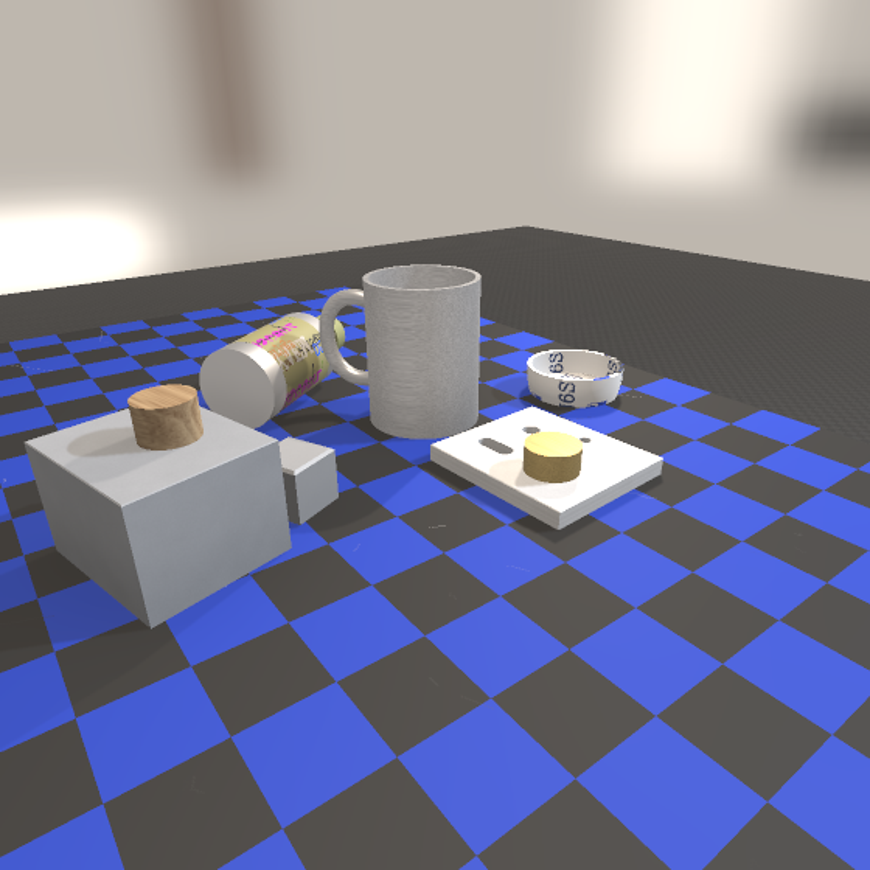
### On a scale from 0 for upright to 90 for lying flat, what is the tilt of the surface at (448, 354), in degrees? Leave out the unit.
0

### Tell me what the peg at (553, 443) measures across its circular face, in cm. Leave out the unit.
3

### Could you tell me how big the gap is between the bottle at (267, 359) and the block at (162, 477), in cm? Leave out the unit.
8

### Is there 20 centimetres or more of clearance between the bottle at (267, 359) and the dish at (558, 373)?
No.

